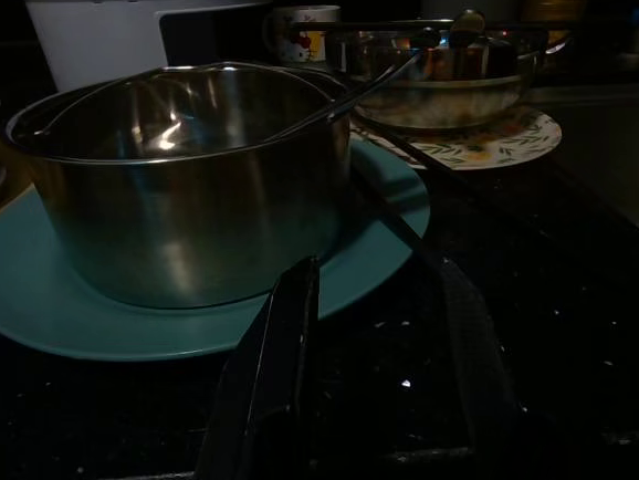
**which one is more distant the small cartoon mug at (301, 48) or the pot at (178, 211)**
The small cartoon mug.

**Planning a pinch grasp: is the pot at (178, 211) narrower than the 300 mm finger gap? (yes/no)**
Yes.

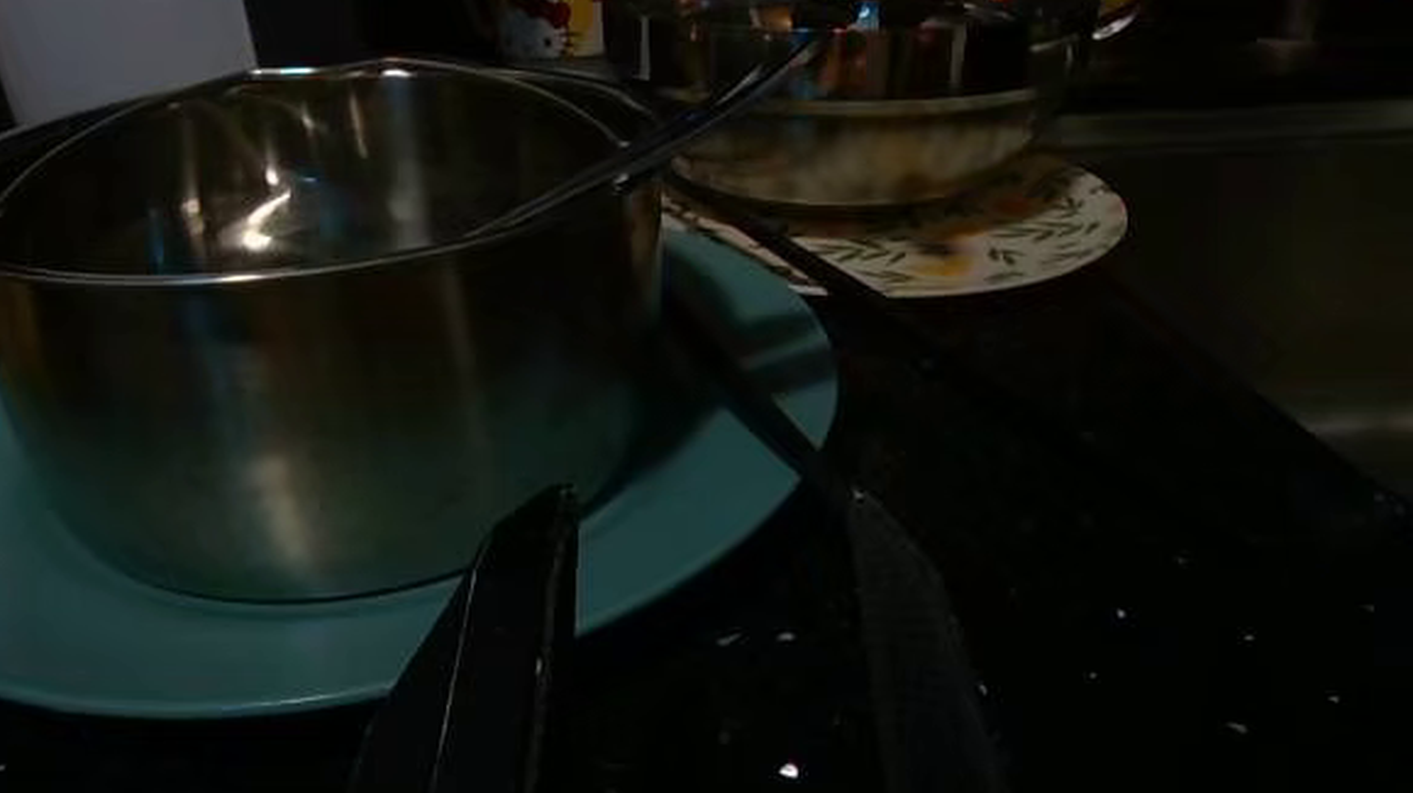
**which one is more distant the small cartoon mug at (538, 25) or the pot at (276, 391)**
The small cartoon mug.

